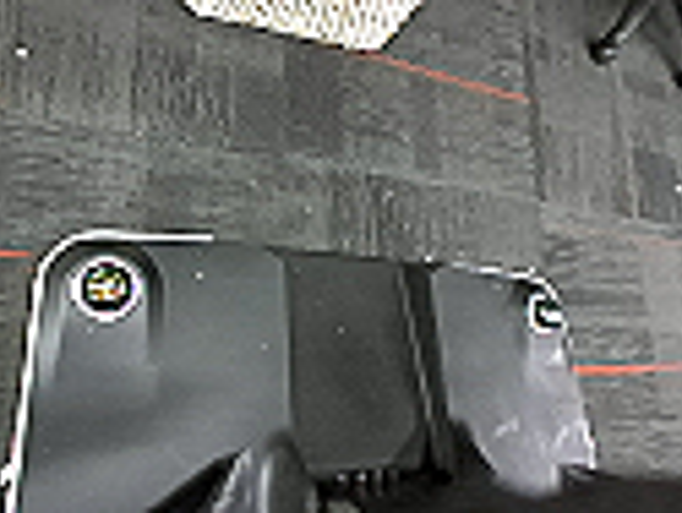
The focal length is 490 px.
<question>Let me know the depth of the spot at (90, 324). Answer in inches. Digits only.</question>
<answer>15.8</answer>
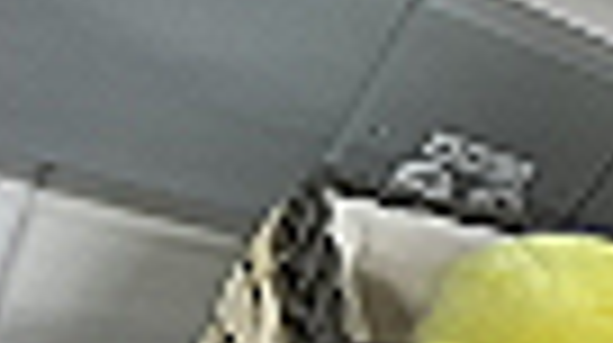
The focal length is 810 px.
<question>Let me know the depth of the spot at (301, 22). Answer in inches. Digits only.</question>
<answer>11.7</answer>
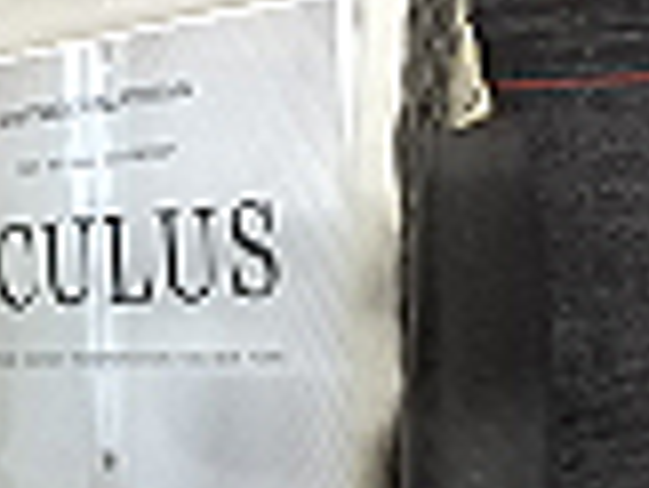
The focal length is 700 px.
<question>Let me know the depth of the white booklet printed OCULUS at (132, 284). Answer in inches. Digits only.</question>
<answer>7.9</answer>
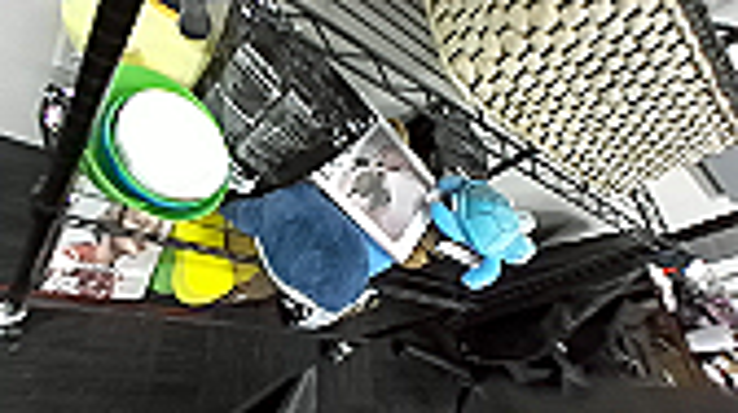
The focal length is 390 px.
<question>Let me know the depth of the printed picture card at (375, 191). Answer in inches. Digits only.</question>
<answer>26.9</answer>
